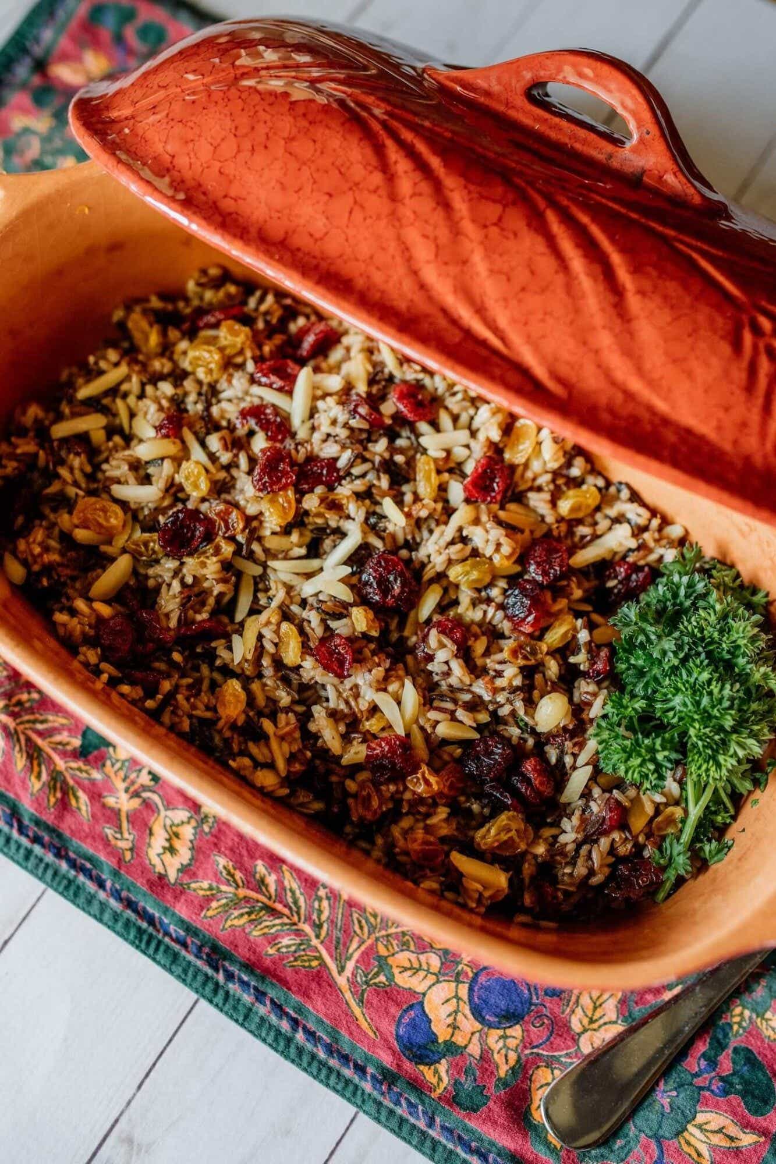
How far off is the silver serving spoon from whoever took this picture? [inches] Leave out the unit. 19.1
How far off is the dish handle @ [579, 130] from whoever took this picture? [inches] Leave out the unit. 17.4
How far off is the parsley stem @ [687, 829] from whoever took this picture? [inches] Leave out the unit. 18.3
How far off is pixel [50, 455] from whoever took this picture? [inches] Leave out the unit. 20.1
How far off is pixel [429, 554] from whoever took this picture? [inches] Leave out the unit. 19.8
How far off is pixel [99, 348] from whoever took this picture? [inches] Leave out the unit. 21.4
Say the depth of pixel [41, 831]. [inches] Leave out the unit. 20.3
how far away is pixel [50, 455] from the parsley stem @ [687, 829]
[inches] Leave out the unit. 10.9
